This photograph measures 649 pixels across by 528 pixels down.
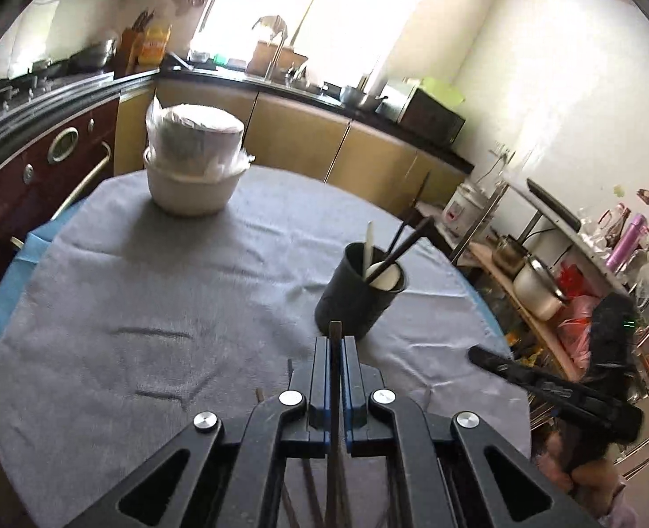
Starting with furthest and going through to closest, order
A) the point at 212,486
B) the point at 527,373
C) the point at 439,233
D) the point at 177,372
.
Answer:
the point at 439,233, the point at 177,372, the point at 527,373, the point at 212,486

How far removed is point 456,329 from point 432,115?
1.343m

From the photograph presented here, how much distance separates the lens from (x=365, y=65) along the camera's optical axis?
1.417 metres

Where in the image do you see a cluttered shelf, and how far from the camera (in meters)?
(548, 281), 0.612 meters

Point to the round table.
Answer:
[87,288]

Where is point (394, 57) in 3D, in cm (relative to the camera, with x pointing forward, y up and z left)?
(134.7, 134.3, -44.0)

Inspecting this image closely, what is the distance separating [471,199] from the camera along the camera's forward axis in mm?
1100

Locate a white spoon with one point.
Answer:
(369, 245)

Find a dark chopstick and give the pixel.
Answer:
(334, 396)

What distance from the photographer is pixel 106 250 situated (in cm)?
27.8

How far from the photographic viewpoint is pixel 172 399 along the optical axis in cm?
19.6

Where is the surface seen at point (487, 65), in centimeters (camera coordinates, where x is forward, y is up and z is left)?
(121.6, 136.3, -108.7)

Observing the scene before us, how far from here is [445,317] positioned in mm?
452

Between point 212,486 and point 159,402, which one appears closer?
point 212,486

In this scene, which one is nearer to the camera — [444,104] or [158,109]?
[158,109]

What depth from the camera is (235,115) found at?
925 millimetres

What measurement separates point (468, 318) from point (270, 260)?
0.386 metres

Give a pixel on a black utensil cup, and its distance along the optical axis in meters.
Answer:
(360, 292), 0.276 meters

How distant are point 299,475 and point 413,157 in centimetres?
140.7

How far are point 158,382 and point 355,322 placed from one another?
0.218 m

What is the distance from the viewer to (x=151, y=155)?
329 mm

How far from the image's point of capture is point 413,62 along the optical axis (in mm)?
1386
